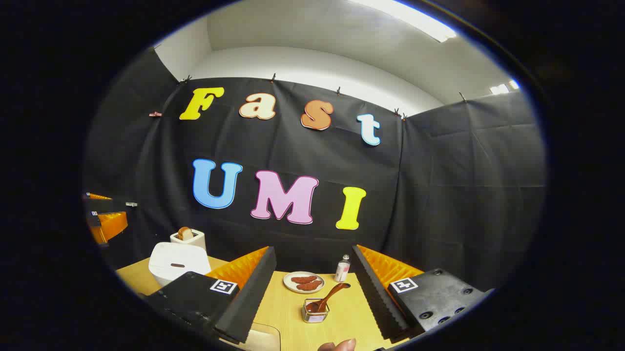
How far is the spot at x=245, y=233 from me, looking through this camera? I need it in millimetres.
Roughly 805 mm.
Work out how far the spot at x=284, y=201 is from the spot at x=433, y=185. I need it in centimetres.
Roughly 94.2 cm.
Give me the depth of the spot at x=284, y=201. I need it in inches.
Roughly 34.2 in.
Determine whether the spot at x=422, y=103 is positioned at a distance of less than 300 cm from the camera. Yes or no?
Yes.
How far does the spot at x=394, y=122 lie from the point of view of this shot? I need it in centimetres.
Roughly 119.9 cm.
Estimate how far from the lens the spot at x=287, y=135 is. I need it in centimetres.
Roughly 91.1 cm.
